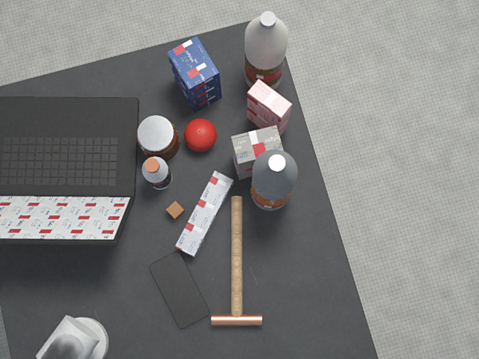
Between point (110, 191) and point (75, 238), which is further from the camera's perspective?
point (110, 191)

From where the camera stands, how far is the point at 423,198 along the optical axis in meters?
2.205

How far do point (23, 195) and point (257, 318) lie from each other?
0.595m

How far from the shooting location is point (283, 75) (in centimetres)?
153.6

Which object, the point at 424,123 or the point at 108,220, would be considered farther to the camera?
the point at 424,123

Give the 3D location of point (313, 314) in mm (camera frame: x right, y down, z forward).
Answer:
(163, 299, 1431)

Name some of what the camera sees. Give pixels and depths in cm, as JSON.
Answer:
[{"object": "laptop", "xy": [66, 169], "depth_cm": 148.5}, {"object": "box", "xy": [253, 148], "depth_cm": 132.3}]

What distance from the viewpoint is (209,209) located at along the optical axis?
143.9 cm

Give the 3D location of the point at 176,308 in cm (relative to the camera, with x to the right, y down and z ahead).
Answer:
(-13.9, 28.5, 142.8)

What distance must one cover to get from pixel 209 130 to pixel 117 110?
0.231 metres

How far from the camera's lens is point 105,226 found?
133.2cm

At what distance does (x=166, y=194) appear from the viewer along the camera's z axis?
1484mm

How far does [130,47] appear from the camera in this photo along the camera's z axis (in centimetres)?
231.6

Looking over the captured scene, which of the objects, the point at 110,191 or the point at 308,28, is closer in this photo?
the point at 110,191

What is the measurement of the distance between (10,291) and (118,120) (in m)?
0.453

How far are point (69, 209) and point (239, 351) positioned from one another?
1.589 feet

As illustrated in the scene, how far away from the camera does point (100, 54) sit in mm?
2311

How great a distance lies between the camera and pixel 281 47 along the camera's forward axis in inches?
51.10
